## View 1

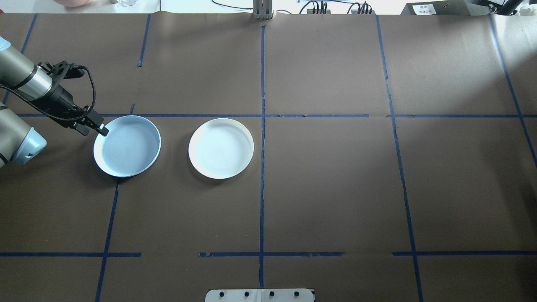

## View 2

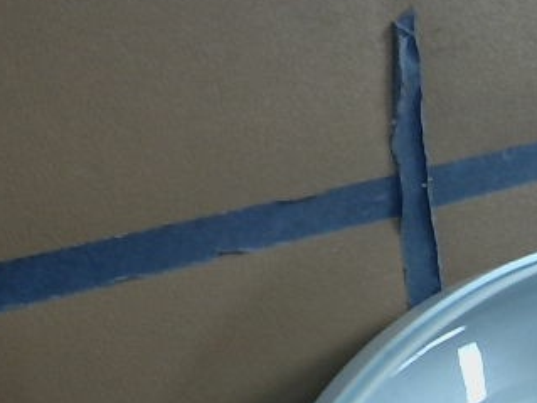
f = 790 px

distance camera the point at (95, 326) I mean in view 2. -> approx. 16.0 centimeters
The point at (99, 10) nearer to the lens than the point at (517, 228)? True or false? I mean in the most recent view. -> true
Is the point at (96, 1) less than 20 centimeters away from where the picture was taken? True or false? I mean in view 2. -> true
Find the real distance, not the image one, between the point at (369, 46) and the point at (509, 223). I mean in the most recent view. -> approx. 5.7 centimeters
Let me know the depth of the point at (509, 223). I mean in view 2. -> approx. 19.8 centimeters
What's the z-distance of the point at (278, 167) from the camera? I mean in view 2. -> approx. 17.4 centimeters
